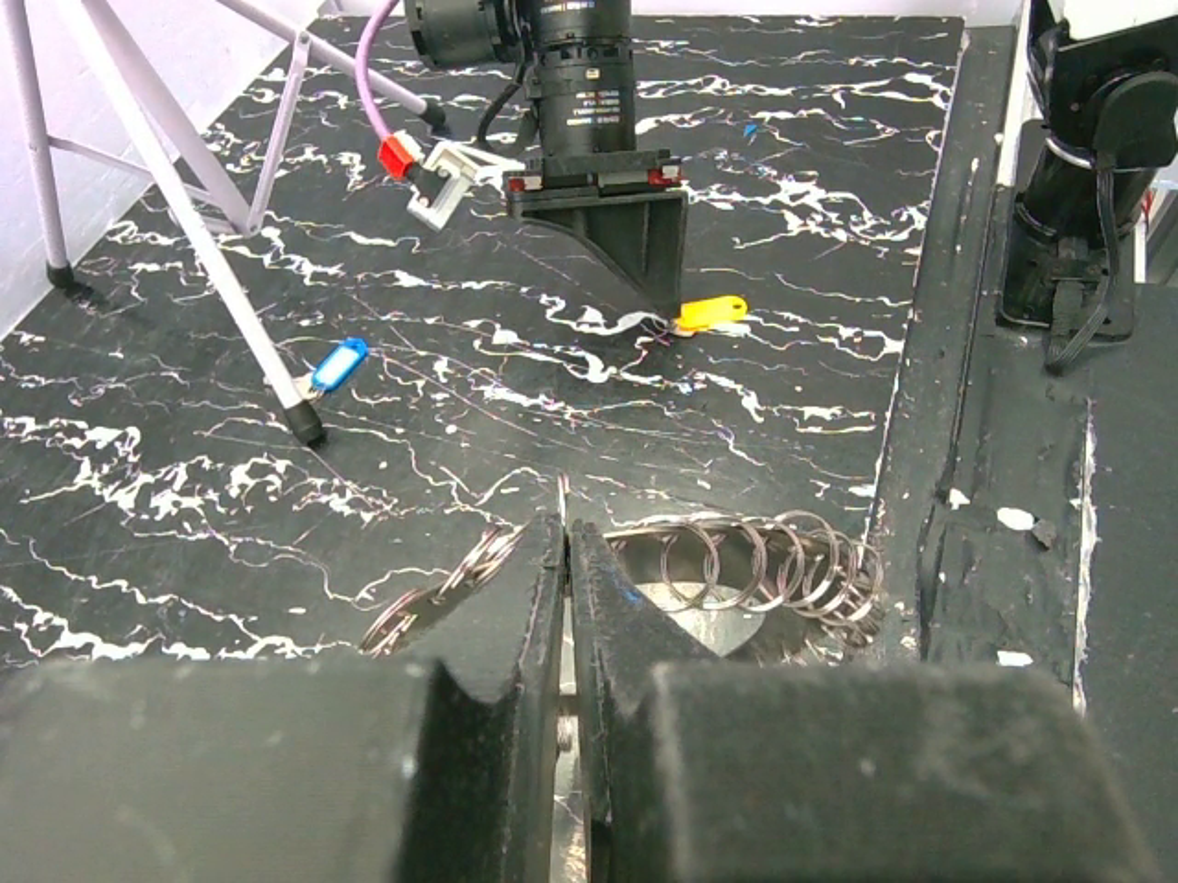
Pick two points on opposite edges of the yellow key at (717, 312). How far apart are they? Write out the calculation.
Actual size ≈ 4.6 cm
Edges: (678, 320), (747, 307)
Size in the image = sqrt((747 - 678)^2 + (320 - 307)^2) = 70 px
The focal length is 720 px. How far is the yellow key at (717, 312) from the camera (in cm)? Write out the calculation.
Depth = focal length * actual size / size in the image = 720 * 4.6 / 70 = 47.3 cm
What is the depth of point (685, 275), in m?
0.505
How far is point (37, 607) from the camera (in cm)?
45.1
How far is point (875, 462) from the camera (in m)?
0.401
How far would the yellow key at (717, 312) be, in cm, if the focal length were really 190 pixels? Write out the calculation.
Depth = focal length * actual size / size in the image = 190 * 4.6 / 70 = 12.5 cm
